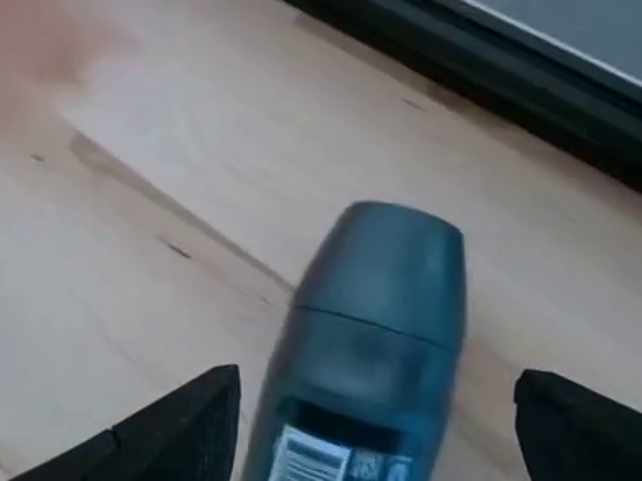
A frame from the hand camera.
the dark grey oval bottle seen at (360, 348) range from camera: 4.6 in
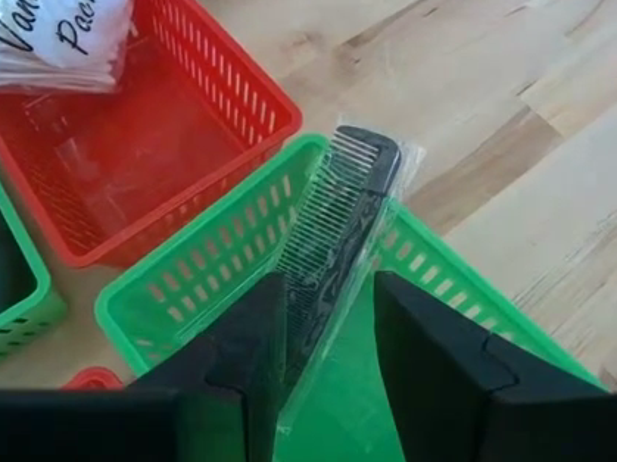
the red bin seen at (158, 128) range from camera: 10.6 in
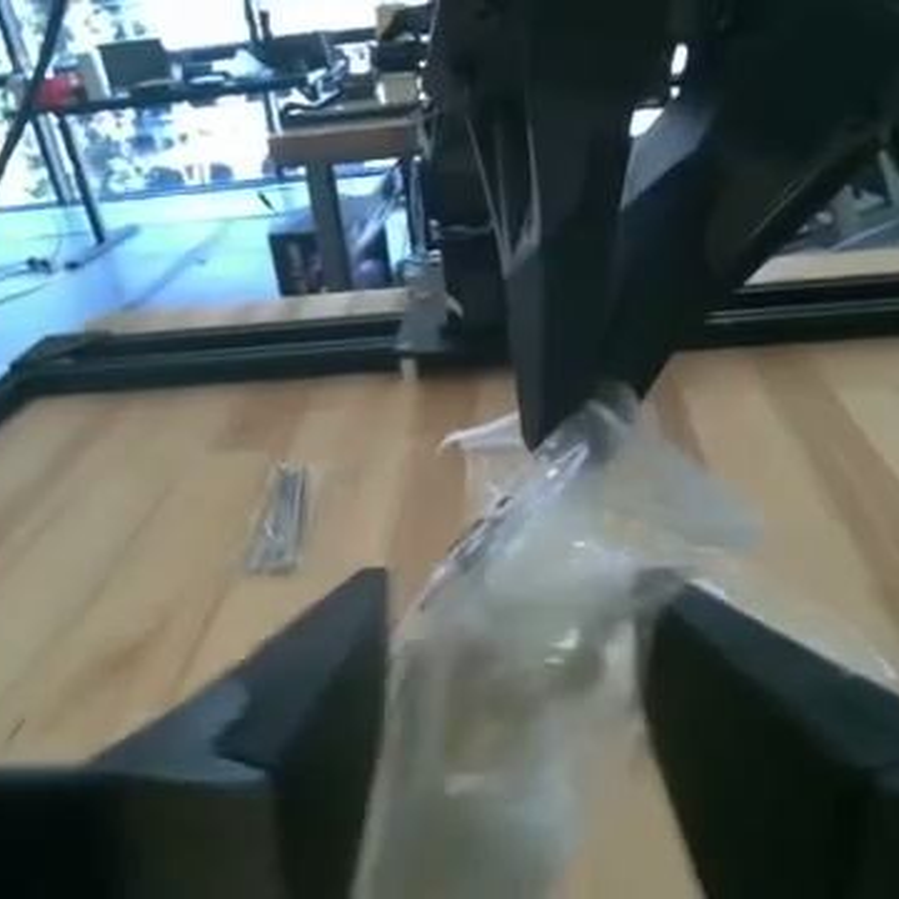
the packet seen at (558, 613) range from camera: 4.0 in
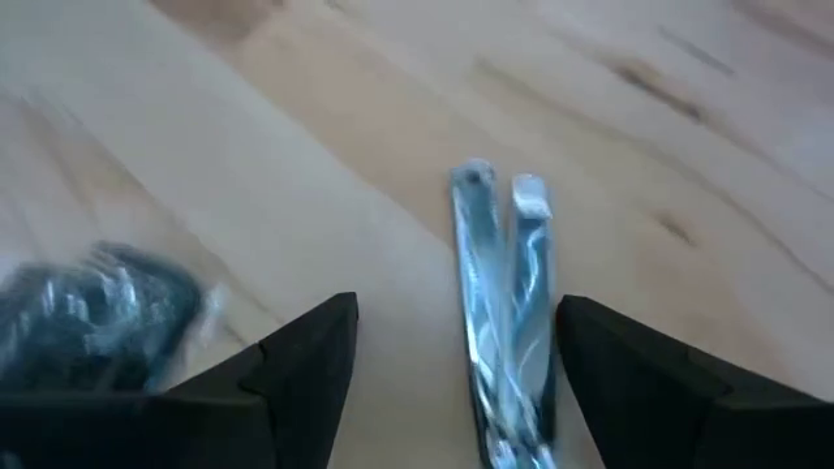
the dark grey mini bottle seen at (91, 313) range from camera: 4.0 in
